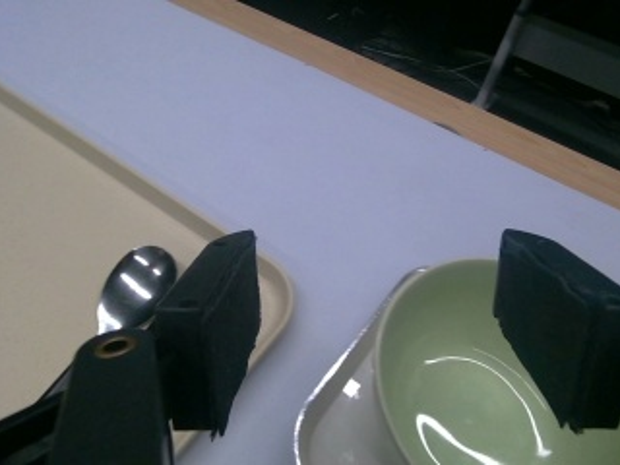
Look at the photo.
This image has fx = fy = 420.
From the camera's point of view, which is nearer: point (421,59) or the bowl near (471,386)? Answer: The bowl near (471,386) sits closer.
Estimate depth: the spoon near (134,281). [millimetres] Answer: Maybe 230 mm.
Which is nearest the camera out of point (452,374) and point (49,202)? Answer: It looks like point (452,374) is nearer.
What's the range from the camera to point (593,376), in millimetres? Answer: Estimated at 64 mm.
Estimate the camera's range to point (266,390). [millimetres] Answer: Point (266,390) sits about 219 mm away.
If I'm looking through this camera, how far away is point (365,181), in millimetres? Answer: 329 mm from the camera.
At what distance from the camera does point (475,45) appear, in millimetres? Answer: 1758 mm from the camera.
